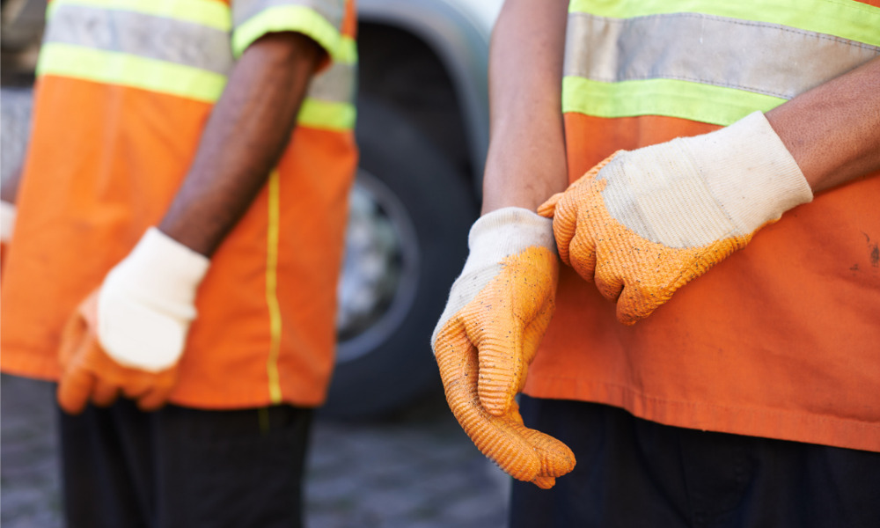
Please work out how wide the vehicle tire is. About 0.25m
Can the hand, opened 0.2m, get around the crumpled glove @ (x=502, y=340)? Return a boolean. True
